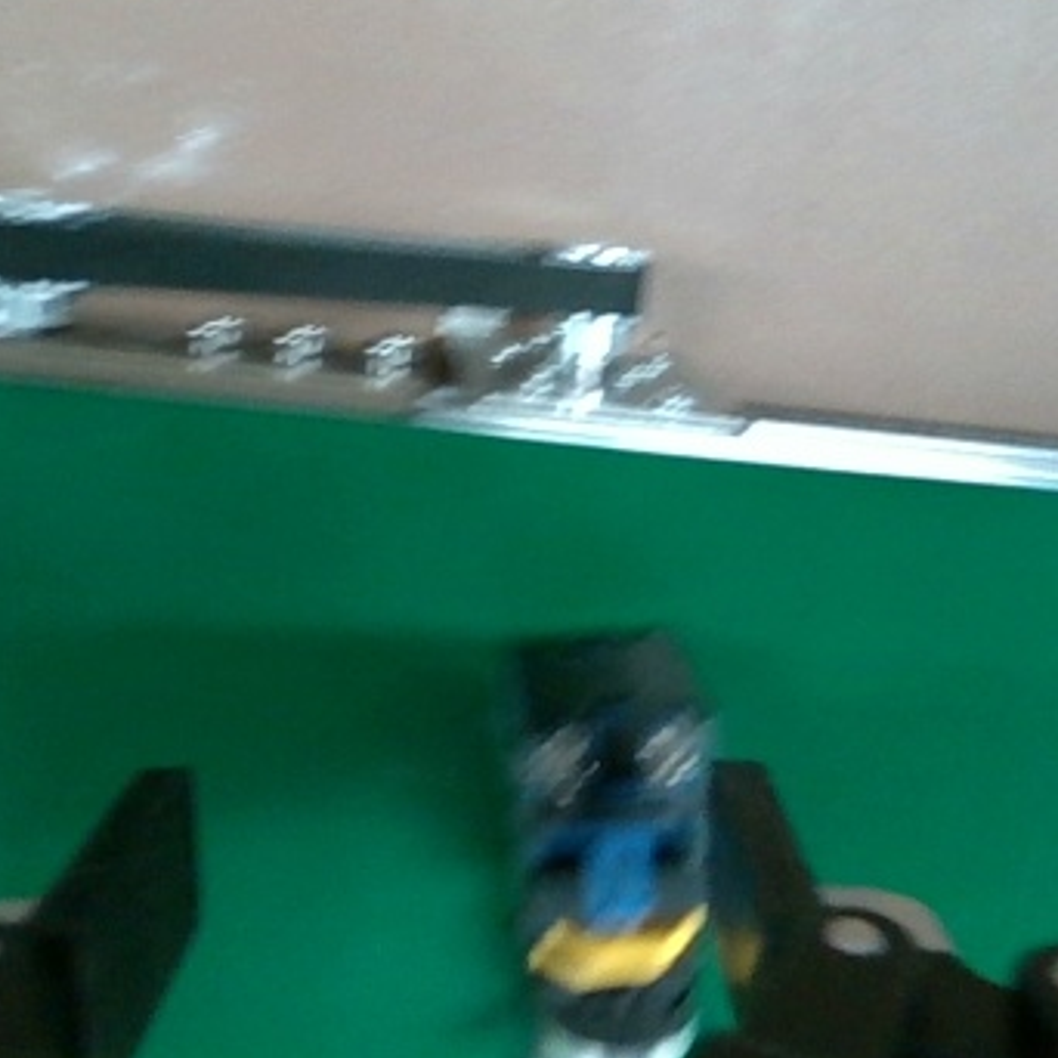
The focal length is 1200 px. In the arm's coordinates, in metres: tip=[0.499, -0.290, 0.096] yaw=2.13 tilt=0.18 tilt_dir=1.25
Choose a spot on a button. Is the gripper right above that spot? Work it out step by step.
Button: at (614, 861)
Where the gripper would land: (440, 668)
Gap right in the image ~ 0.026 m
Gap up in the image ~ -0.023 m
Image right, in the arm's axes = (cos(yaw), sin(yaw)) = (cos(2.13), sin(2.13)) = (-0.531, 0.848)
Image up, in the arm's axes = (-sin(yaw), cos(yaw)) = (-0.848, -0.531)
Move = gap right * image right + gap up * image up = 0.026 * (-0.531, 0.848) + (-0.023) * (-0.848, -0.531) = (0.006, 0.034) m
Target = tip + move = (0.499, -0.290) + (0.006, 0.034) = (0.505, -0.256) m
Length of the move = sqrt(0.006**2 + 0.034**2) = 0.035 m
Lined up (within 0.02 m)? 0.035 >= 0.02, so no
